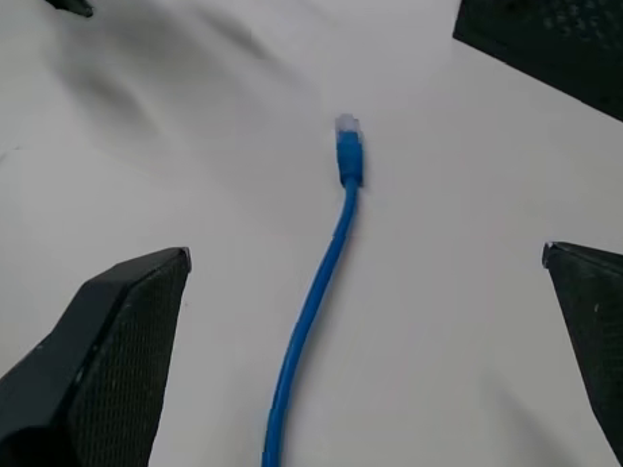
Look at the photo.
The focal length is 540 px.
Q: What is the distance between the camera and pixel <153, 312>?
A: 8.4 centimeters.
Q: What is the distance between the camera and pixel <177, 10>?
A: 29.7 centimeters.
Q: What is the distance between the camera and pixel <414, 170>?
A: 22.0 centimeters.
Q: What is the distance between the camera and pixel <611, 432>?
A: 8.2 centimeters.
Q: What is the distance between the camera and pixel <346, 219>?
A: 19.3 centimeters.
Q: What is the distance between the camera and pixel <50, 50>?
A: 26.9 centimeters.
